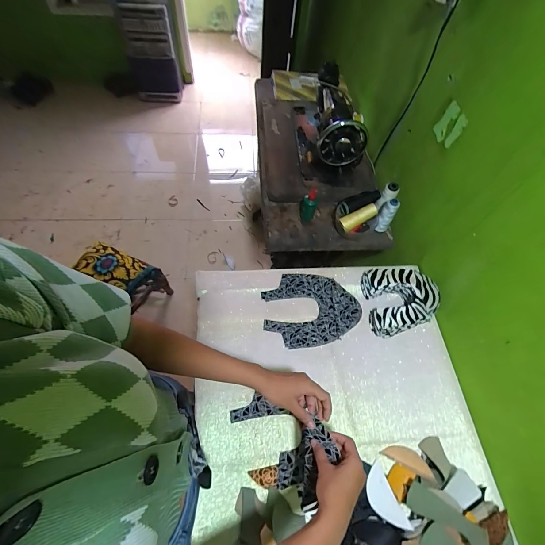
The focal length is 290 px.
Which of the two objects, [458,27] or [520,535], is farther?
[458,27]

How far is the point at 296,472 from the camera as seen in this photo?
0.576m

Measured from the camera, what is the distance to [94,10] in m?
1.689

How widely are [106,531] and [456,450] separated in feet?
2.228

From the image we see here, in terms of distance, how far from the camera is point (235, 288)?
2.494ft

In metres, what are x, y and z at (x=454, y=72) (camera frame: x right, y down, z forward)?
(0.422, -0.464, 0.682)

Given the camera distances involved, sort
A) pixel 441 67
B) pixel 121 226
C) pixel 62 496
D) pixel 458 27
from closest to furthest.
pixel 62 496
pixel 458 27
pixel 441 67
pixel 121 226

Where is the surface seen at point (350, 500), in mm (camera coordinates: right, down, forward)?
(105, 308, 397)

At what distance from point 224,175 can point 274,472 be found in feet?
5.913

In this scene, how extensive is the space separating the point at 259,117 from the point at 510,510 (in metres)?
1.300

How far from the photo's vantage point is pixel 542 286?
499 millimetres

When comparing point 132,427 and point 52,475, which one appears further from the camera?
point 132,427

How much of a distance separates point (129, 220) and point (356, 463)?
5.499 feet

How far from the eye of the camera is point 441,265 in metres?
0.745

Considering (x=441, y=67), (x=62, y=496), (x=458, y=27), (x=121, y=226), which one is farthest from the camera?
(x=121, y=226)

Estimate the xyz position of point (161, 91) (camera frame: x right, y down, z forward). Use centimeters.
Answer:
(-79.8, -130.5, 212.2)

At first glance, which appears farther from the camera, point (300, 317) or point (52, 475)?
point (300, 317)

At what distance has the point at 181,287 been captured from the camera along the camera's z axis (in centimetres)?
153.6

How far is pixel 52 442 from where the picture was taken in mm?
203

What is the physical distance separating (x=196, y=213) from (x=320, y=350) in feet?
4.453

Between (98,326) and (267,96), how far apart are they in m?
1.254

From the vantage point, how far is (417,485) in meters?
0.563

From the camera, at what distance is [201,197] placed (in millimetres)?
1896
